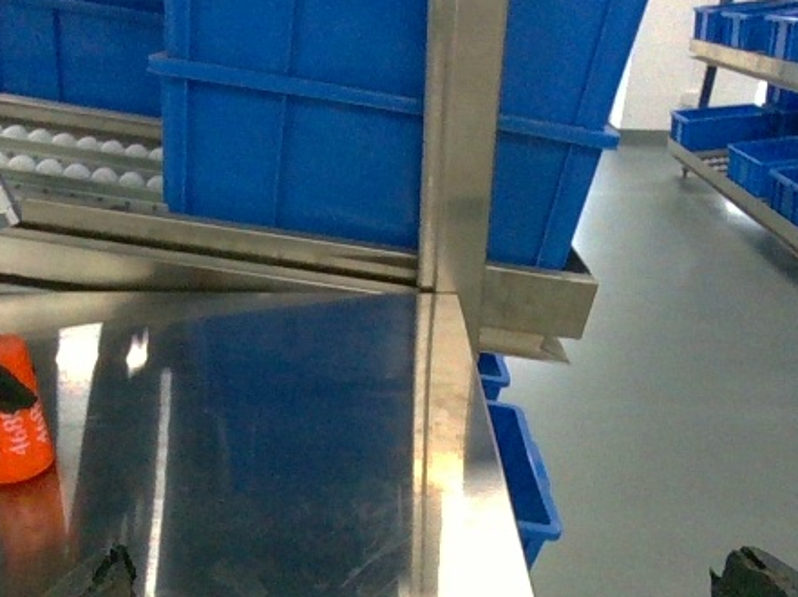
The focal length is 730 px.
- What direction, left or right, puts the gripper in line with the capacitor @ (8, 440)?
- Left.
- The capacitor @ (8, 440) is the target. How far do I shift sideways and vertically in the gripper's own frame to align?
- Left by 22.3 cm; down by 16.6 cm.
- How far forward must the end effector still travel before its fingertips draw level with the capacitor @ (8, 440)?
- 28.3 cm.
